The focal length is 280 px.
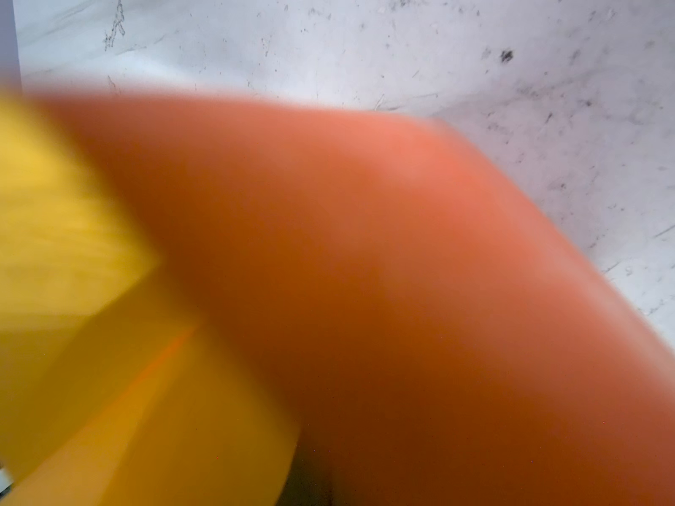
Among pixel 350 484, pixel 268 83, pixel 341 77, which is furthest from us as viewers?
pixel 268 83

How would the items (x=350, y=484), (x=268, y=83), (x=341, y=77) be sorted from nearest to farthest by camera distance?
(x=350, y=484) → (x=341, y=77) → (x=268, y=83)

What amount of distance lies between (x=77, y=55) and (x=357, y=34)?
0.310 metres

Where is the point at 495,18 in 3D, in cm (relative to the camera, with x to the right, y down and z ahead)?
(8.6, -12.0, 15.7)

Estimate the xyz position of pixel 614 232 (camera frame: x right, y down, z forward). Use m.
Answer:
(0.154, -0.011, 0.165)

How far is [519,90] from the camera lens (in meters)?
0.162

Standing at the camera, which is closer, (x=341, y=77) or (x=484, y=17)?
(x=484, y=17)

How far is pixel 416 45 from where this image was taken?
173mm

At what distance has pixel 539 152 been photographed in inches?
6.57

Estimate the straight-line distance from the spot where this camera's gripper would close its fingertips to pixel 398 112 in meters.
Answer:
0.169

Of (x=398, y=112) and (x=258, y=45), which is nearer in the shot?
(x=398, y=112)

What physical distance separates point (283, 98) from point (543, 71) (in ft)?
0.537

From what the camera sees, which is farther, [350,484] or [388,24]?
[388,24]

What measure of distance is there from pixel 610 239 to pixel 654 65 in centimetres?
8.1

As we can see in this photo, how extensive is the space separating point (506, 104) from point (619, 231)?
0.298 feet

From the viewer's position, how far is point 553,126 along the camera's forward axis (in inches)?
6.35

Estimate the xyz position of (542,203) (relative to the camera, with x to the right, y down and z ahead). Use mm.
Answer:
(121, -28, 173)

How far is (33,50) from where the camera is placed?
310 mm

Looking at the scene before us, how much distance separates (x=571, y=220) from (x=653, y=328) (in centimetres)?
7.3

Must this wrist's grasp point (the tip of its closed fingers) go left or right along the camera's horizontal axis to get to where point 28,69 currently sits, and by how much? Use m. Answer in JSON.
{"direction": "left", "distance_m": 0.369}

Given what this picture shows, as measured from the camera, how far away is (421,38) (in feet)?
0.562

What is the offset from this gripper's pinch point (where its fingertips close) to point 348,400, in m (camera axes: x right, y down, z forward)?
(0.007, 0.003, 0.012)

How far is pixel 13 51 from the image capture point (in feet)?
1.070

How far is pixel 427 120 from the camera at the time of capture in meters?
0.184

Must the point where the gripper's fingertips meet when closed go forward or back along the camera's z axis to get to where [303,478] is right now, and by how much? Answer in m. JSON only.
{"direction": "back", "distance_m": 0.033}

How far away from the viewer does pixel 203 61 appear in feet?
0.754

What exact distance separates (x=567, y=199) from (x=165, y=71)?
32.3 centimetres
